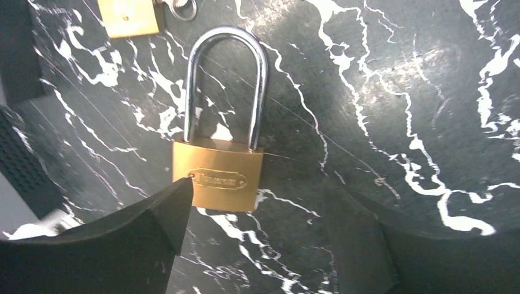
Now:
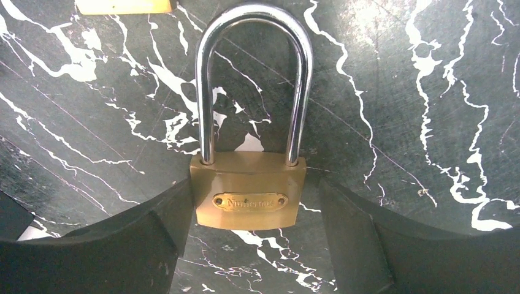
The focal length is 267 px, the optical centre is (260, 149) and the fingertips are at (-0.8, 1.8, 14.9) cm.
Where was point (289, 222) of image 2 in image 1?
[250, 204]
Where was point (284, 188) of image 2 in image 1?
[244, 168]
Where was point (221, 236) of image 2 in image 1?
[207, 227]
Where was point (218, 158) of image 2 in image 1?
[196, 140]
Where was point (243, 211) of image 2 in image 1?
[211, 187]
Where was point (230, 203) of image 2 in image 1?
[201, 178]
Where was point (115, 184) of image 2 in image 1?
[125, 170]
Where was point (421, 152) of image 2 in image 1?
[364, 138]
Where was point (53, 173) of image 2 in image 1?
[83, 160]
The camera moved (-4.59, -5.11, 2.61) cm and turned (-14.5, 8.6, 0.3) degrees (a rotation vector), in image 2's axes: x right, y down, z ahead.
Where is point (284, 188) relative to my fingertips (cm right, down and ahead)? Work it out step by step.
Match in image 1: (244, 168)
Lens distortion: small
Corrected for the turn = (244, 168) rotated by (14.5, -8.6, -0.3) degrees = (202, 100)
Shift in y = 100 - 188 = -88 px
Pixels from centre = 100 - 149 = -49 px
Depth = (focal length · move down - pixels from centre · move ahead) / shift = (267 · (-5.11) - (-49) · 2.61) / (-88) = (-1364.37 - (-127.89)) / (-88) = -1236.48 / (-88) = 14.1 cm
Right of the camera = (x - centre x) · depth / focal length = (284 - 260) · 14.1 / 267 = 1.3 cm
Down from the camera = (y - centre y) · depth / focal length = (188 - 149) · 14.1 / 267 = 2.1 cm
From the fingertips = (right, down, depth) - fingertips = (1.3, 2.1, 14.1) - (-0.8, 1.8, 14.9) = (2.1, 0.3, -0.8) cm
Is that point where the fingertips would close? maybe
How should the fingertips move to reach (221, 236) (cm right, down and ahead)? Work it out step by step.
Match in image 1: (207, 227)
Lens distortion: small
Corrected for the turn = (207, 227) rotated by (14.5, -8.6, -0.3) degrees = (167, 159)
Shift in y = 159 - 236 = -77 px
Pixels from centre = 159 - 149 = 10 px
Depth = (focal length · move down - pixels from centre · move ahead) / shift = (267 · (-5.11) - 10 · 2.61) / (-77) = (-1364.37 - 26.1) / (-77) = -1390.47 / (-77) = 18.1 cm
Right of the camera = (x - centre x) · depth / focal length = (221 - 260) · 18.1 / 267 = -2.6 cm
Down from the camera = (y - centre y) · depth / focal length = (236 - 149) · 18.1 / 267 = 5.9 cm
From the fingertips = (right, down, depth) - fingertips = (-2.6, 5.9, 18.1) - (-0.8, 1.8, 14.9) = (-1.8, 4.1, 3.2) cm
Is that point where the fingertips would close? no
